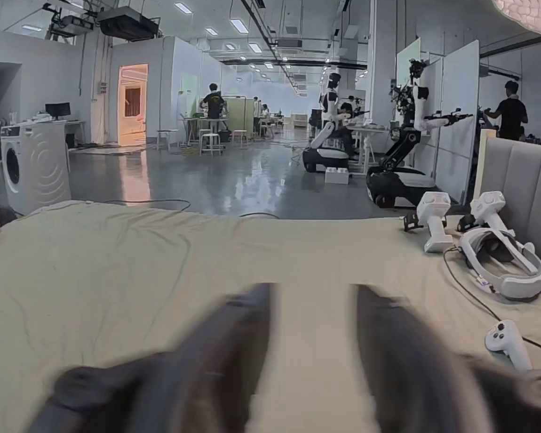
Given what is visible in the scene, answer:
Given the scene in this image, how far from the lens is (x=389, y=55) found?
183.24 inches

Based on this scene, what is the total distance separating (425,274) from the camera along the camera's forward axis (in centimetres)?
62.1

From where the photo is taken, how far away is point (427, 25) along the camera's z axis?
15.683 ft

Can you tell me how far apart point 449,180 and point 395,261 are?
8.384 ft

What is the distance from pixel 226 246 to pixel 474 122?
8.303 ft

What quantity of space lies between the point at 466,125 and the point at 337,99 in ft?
6.433

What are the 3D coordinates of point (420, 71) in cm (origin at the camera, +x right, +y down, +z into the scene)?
(146.4, -141.6, 207.7)

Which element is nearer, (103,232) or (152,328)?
(152,328)

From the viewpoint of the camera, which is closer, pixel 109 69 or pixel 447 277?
pixel 447 277

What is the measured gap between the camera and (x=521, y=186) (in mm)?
625

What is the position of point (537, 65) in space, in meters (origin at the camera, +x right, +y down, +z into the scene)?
(7.492, -4.023, 4.006)

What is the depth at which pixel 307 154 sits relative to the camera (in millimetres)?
3913

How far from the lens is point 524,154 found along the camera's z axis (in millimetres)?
593

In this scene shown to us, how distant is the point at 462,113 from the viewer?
2038 mm

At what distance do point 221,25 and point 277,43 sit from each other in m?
1.779

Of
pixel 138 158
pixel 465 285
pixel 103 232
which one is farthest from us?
pixel 138 158

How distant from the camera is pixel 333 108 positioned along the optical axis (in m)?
3.595

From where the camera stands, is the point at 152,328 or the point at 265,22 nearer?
the point at 152,328

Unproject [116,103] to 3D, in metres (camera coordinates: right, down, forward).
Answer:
(-4.403, -2.857, 6.264)

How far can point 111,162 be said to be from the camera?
4659mm

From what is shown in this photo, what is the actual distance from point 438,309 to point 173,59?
740.5 cm

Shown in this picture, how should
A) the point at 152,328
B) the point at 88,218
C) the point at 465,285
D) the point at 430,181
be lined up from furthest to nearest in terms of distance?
the point at 430,181, the point at 88,218, the point at 465,285, the point at 152,328

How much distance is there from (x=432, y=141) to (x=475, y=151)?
1114 mm
